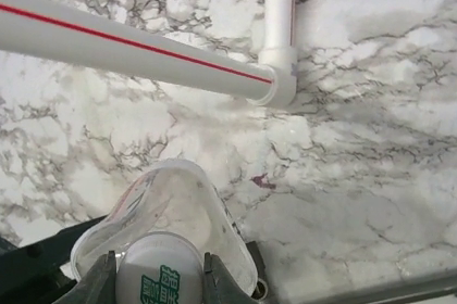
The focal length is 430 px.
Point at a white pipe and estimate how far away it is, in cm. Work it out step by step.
Position in the image: (279, 54)
Edges: (265, 25), (294, 26)
Apparent size = √((294 − 265)² + (26 − 25)²) = 29 px
Actual size ≈ 2.5 cm
Distance = focal length × actual size ÷ apparent size = 430 × 2.5 ÷ 29 = 37.1 cm
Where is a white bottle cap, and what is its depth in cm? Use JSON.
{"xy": [160, 268], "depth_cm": 13.3}
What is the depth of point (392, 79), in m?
0.331
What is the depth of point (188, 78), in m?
0.264
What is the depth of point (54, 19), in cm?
18.0
